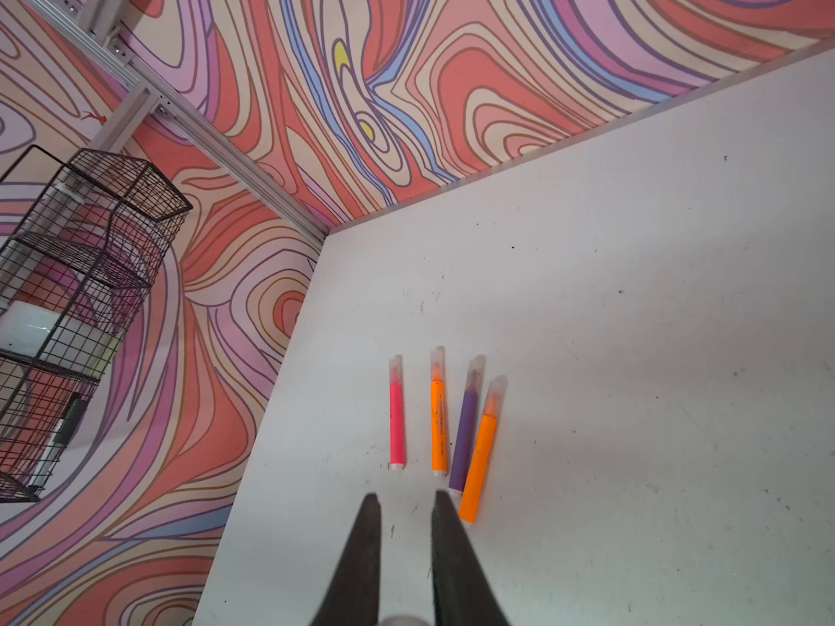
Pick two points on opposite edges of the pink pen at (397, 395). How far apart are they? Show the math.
Real size ≈ 13.8 cm
Edges: (397, 355), (397, 469)
Size in pixels = 469 - 355 = 114 px
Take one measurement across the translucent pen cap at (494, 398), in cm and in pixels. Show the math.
Real size ≈ 4.2 cm
Edges: (491, 416), (499, 376)
Size in pixels = √((499 - 491)² + (416 - 376)²) = 41 px
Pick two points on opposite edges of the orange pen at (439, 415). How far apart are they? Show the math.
Real size ≈ 14.1 cm
Edges: (438, 347), (440, 475)
Size in pixels = √((440 - 438)² + (475 - 347)²) = 128 px
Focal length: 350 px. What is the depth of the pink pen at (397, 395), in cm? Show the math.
Distance = focal length · real size / size in pixels = 350 · 13.8 / 114 = 42.4 cm
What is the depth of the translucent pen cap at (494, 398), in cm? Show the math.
Distance = focal length · real size / size in pixels = 350 · 4.2 / 41 = 35.9 cm
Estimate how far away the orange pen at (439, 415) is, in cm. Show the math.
Distance = focal length · real size / size in pixels = 350 · 14.1 / 128 = 38.6 cm
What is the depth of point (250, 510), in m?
0.533
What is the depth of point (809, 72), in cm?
33.2
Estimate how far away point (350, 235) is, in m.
0.717
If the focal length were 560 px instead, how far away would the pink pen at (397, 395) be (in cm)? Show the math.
Distance = focal length · real size / size in pixels = 560 · 13.8 / 114 = 67.8 cm
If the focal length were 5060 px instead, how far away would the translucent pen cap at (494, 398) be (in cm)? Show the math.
Distance = focal length · real size / size in pixels = 5060 · 4.2 / 41 = 518.3 cm
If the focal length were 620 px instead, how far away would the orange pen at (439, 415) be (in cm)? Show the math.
Distance = focal length · real size / size in pixels = 620 · 14.1 / 128 = 68.3 cm
